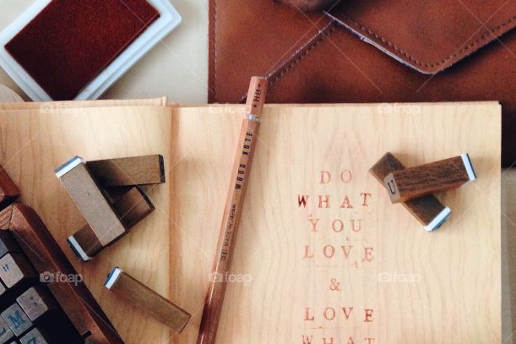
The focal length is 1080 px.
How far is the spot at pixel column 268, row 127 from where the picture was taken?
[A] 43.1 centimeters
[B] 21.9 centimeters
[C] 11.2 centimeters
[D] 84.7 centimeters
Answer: [A]
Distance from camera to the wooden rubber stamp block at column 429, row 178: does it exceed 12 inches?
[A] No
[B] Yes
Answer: [B]
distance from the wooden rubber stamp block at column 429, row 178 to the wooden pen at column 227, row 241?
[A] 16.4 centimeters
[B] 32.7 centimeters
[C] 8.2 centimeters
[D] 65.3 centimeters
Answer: [C]
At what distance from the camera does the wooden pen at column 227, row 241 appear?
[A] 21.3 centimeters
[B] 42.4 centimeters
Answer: [B]
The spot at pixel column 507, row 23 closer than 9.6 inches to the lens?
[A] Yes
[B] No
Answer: [B]
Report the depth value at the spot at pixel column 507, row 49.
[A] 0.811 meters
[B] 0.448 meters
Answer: [B]
